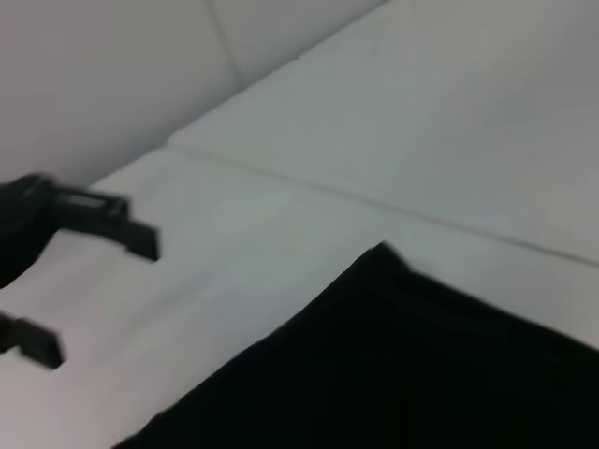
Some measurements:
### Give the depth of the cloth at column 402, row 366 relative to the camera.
36 centimetres.

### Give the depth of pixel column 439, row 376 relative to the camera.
35 centimetres.

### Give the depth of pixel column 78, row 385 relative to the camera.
44 centimetres.

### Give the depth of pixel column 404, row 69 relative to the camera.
78 centimetres.

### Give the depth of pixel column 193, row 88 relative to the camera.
88 centimetres.

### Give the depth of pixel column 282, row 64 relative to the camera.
97 centimetres.

